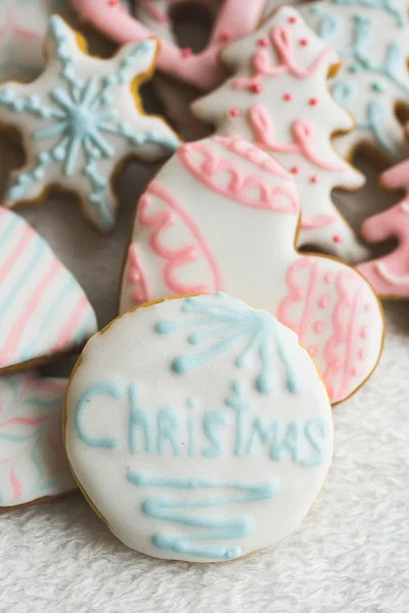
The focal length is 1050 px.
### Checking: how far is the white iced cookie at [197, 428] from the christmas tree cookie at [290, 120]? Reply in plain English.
Between the white iced cookie at [197, 428] and the christmas tree cookie at [290, 120], the distance is 10.4 cm.

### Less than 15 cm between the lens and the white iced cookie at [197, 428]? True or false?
False.

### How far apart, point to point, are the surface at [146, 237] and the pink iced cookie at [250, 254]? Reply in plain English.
Measured in 3D, the distance from the surface at [146, 237] to the pink iced cookie at [250, 254] is 2.9 cm.

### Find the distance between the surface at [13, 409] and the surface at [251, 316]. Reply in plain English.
The segment joining the surface at [13, 409] and the surface at [251, 316] has a length of 6.7 cm.

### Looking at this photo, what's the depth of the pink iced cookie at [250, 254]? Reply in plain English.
The camera is separated from the pink iced cookie at [250, 254] by 28.9 cm.

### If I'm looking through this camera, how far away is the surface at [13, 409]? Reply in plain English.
The surface at [13, 409] is at a depth of 27.4 cm.

